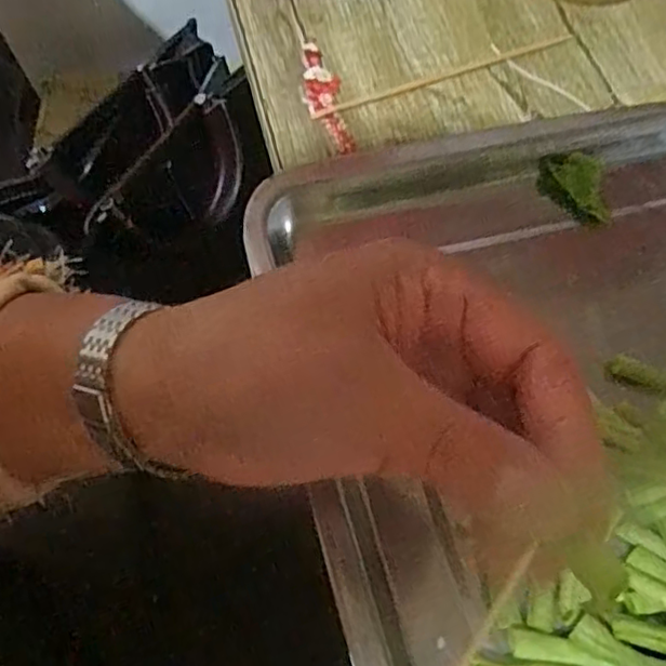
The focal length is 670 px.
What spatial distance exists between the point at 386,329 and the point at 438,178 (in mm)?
172

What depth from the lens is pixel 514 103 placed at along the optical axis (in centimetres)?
36.9

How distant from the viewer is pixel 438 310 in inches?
6.88

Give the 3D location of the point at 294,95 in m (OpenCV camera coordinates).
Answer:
(-0.021, -0.130, 0.364)

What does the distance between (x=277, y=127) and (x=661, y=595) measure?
10.96 inches

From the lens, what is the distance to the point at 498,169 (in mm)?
334

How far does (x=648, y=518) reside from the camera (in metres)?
0.271

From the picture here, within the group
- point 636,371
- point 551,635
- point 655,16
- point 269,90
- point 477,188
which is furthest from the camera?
point 655,16

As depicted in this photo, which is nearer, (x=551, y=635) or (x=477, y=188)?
(x=551, y=635)

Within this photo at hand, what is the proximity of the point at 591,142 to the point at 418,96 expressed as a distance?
9.6cm

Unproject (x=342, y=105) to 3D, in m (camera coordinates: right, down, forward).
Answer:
(0.005, -0.124, 0.362)

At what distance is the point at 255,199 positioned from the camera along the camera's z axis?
309 millimetres

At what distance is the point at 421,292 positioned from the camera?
6.85 inches

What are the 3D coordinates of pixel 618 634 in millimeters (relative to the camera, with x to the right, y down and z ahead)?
(103, 109, 240)

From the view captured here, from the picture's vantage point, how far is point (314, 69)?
1.217 ft

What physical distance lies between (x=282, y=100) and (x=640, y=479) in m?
0.259

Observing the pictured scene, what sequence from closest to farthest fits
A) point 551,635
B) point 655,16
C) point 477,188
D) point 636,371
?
point 551,635, point 636,371, point 477,188, point 655,16

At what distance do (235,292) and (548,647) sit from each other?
17.7cm

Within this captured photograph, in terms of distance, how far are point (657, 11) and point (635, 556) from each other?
33.1 centimetres

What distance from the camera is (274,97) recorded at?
36.3 centimetres

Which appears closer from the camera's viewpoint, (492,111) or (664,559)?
(664,559)

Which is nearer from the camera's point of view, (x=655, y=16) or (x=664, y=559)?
(x=664, y=559)

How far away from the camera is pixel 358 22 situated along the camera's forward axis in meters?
0.392
